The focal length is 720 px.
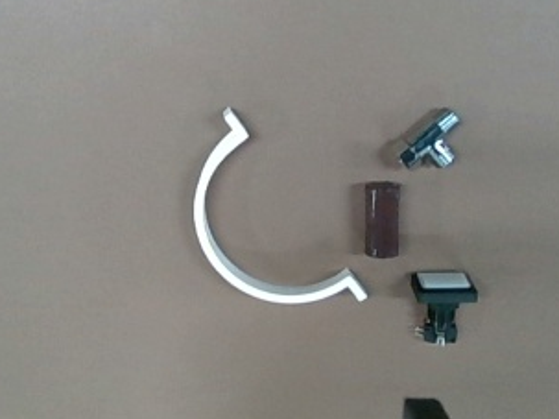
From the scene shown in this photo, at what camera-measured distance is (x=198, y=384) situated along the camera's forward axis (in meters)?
0.661

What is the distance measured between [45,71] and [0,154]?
0.083 m

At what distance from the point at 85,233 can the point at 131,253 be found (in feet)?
0.145

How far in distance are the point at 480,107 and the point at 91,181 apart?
0.337 meters

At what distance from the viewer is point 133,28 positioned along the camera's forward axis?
58.2cm

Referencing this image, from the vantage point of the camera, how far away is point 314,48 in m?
0.590

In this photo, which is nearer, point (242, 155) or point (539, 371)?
point (242, 155)

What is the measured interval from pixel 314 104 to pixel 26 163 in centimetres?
25.3

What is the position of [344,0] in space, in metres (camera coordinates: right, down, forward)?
(0.052, -0.171, 0.581)

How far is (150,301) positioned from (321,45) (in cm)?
27.1

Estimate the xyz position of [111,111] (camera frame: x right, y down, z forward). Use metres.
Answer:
(-0.143, -0.084, 0.599)

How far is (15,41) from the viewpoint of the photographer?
0.582m

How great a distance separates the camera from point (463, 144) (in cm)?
61.3

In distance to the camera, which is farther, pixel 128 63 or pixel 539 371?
pixel 539 371

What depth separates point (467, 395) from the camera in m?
0.671

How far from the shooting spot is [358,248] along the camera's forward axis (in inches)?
24.95

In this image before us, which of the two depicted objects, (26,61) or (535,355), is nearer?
(26,61)

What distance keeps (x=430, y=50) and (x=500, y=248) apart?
0.183m

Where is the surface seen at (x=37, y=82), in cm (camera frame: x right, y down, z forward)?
(-20.5, -10.8, 59.1)

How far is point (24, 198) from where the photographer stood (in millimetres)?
615

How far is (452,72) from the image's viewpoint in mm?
598
